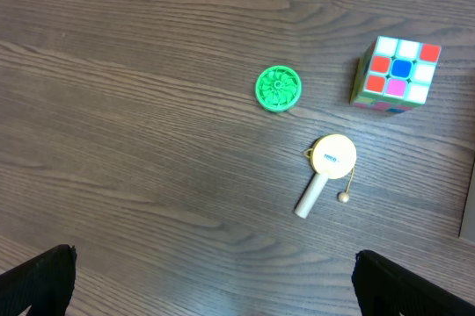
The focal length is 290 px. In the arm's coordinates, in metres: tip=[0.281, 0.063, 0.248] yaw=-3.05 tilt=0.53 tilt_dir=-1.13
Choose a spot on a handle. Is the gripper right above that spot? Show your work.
Handle: at (319, 179)
Where the gripper would land: (256, 195)
Offset right in the picture ≈ 0.070 m
Offset up in the picture ≈ 0.021 m
Picture right, in the arm's axes = (cos(yaw), sin(yaw)) = (cos(-3.05), sin(-3.05)) = (-0.996, -0.091)
Picture up, in the arm's axes = (-sin(yaw), cos(yaw)) = (0.091, -0.996)
Move = offset right × picture right + offset up × picture up = 0.070 × (-0.996, -0.091) + 0.021 × (0.091, -0.996) = (-0.068, -0.027) m
New position = tip + move = (0.281, 0.063) + (-0.068, -0.027) = (0.213, 0.036) m
Distance to move = √((-0.068)² + (-0.027)²) = 0.073 m
Lined up (within 0.02 m)? 0.073 ≥ 0.02, so no
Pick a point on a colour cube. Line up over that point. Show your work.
Colour cube: at (398, 61)
Where the gripper would land: (256, 195)
Offset right in the picture ≈ 0.135 m
Offset up in the picture ≈ 0.135 m
Picture right, in the arm's axes = (cos(yaw), sin(yaw)) = (cos(-3.05), sin(-3.05)) = (-0.996, -0.091)
Picture up, in the arm's axes = (-sin(yaw), cos(yaw)) = (0.091, -0.996)
Move = offset right × picture right + offset up × picture up = 0.135 × (-0.996, -0.091) + 0.135 × (0.091, -0.996) = (-0.122, -0.147) m
New position = tip + move = (0.281, 0.063) + (-0.122, -0.147) = (0.159, -0.084) m
Distance to move = √((-0.122)² + (-0.147)²) = 0.191 m
Lined up already (within 0.02 m)? 0.191 ≥ 0.02, so no
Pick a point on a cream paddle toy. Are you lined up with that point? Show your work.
Cream paddle toy: at (332, 154)
Where the gripper would land: (256, 195)
Offset right in the picture ≈ 0.083 m
Offset up in the picture ≈ 0.049 m
Picture right, in the arm's axes = (cos(yaw), sin(yaw)) = (cos(-3.05), sin(-3.05)) = (-0.996, -0.091)
Picture up, in the arm's axes = (-sin(yaw), cos(yaw)) = (0.091, -0.996)
Move = offset right × picture right + offset up × picture up = 0.083 × (-0.996, -0.091) + 0.049 × (0.091, -0.996) = (-0.078, -0.056) m
New position = tip + move = (0.281, 0.063) + (-0.078, -0.056) = (0.203, 0.007) m
Distance to move = √((-0.078)² + (-0.056)²) = 0.096 m
Lined up (within 0.02 m)? 0.096 ≥ 0.02, so no
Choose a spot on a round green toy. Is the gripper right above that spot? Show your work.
Round green toy: at (279, 82)
Where the gripper would land: (256, 195)
Offset right in the picture ≈ 0.025 m
Offset up in the picture ≈ 0.130 m
Picture right, in the arm's axes = (cos(yaw), sin(yaw)) = (cos(-3.05), sin(-3.05)) = (-0.996, -0.091)
Picture up, in the arm's axes = (-sin(yaw), cos(yaw)) = (0.091, -0.996)
Move = offset right × picture right + offset up × picture up = 0.025 × (-0.996, -0.091) + 0.130 × (0.091, -0.996) = (-0.013, -0.132) m
New position = tip + move = (0.281, 0.063) + (-0.013, -0.132) = (0.268, -0.069) m
Distance to move = √((-0.013)² + (-0.132)²) = 0.133 m
Lined up (within 0.02 m)? 0.133 ≥ 0.02, so no
